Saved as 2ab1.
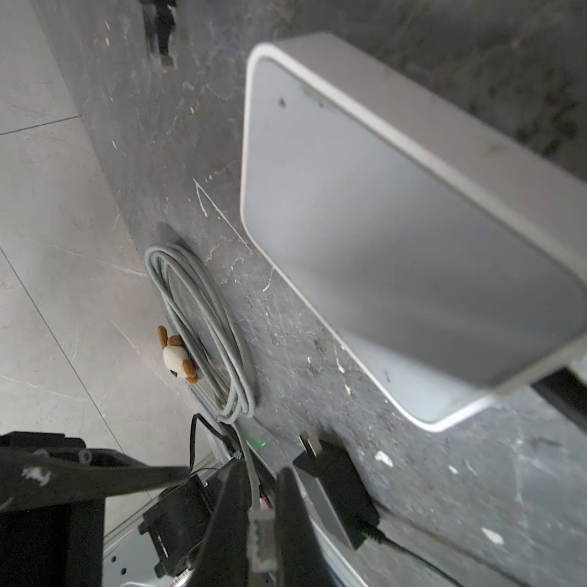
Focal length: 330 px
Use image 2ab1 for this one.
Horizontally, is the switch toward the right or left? right
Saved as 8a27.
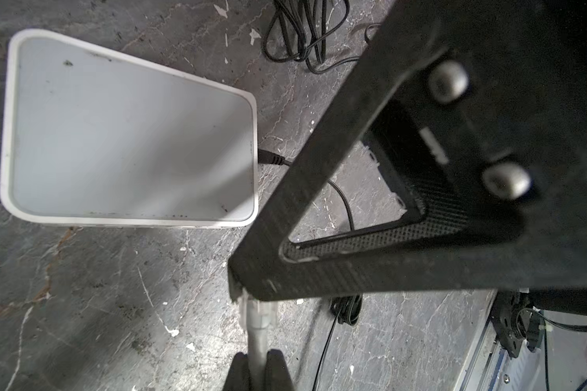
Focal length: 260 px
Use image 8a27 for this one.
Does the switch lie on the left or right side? left
